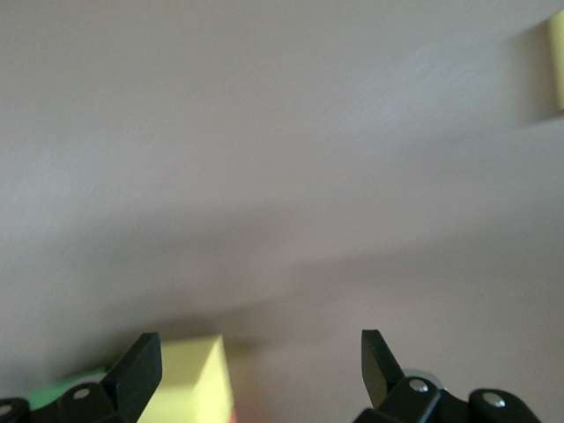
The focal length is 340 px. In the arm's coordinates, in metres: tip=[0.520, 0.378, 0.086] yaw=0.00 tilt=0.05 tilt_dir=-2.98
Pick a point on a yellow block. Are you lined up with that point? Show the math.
Yellow block: at (192, 394)
Spot straight below the gripper: (273, 279)
Offset right in the picture ~ -0.045 m
Offset up in the picture ~ -0.051 m
Picture right, in the arm's axes = (cos(yaw), sin(yaw)) = (cos(0.00), sin(0.00)) = (1.000, 0.000)
Picture up, in the arm's axes = (-sin(yaw), cos(yaw)) = (0.000, 1.000)
Move = offset right * picture right + offset up * picture up = -0.045 * (1.000, 0.000) + (-0.051) * (0.000, 1.000) = (-0.045, -0.051) m
Goal = tip + move = (0.520, 0.378) + (-0.045, -0.051) = (0.475, 0.327) m
Distance to move = sqrt((-0.045)**2 + (-0.051)**2) = 0.068 m
Lined up (within 0.02 m)? 0.068 >= 0.02, so no
